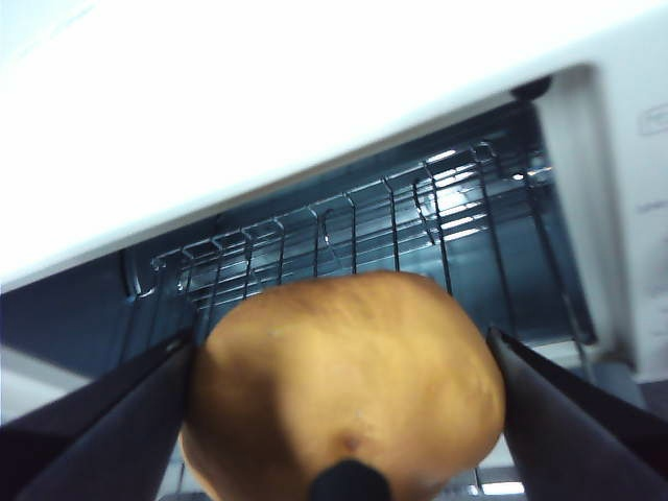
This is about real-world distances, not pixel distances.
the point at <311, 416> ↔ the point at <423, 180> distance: 0.221 m
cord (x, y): Not visible
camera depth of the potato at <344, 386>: 0.097 m
